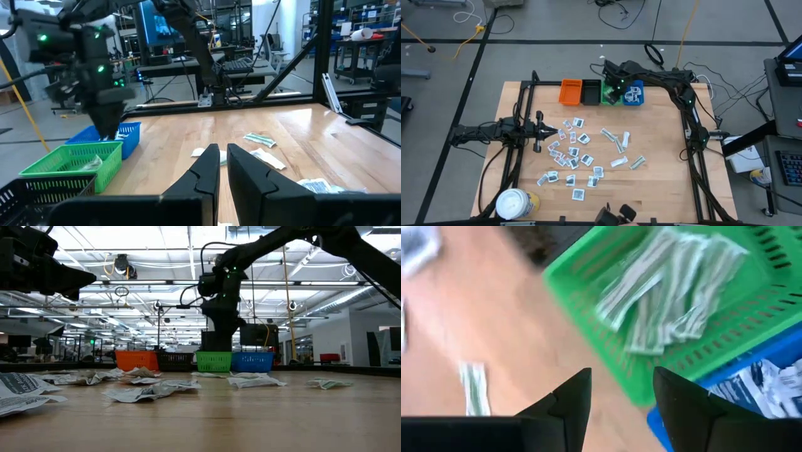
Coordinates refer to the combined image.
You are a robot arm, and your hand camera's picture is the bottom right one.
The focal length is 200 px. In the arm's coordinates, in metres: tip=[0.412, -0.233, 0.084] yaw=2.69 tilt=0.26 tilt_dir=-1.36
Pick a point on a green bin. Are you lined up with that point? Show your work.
Green bin: at (751, 320)
Going straight down, the gripper lands at: (626, 355)
Error right in the image ≈ 0.086 m
Error up in the image ≈ 0.027 m
Image right, in the arm's axes = (cos(yaw), sin(yaw)) = (cos(2.69), sin(2.69)) = (-0.900, 0.436)
Image up, in the arm's axes = (-sin(yaw), cos(yaw)) = (-0.436, -0.900)
Move = error right × image right + error up × image up = 0.086 × (-0.900, 0.436) + 0.027 × (-0.436, -0.900) = (-0.089, 0.013) m
New position = tip + move = (0.412, -0.233) + (-0.089, 0.013) = (0.323, -0.220) m
Distance to move = √((-0.089)² + 0.013²) = 0.090 m
Lined up (within 0.02 m)? 0.090 ≥ 0.02, so no
